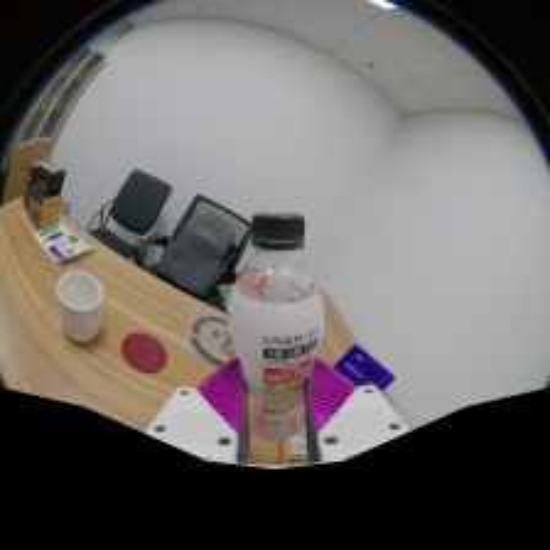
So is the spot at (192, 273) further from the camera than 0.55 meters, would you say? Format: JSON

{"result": true}

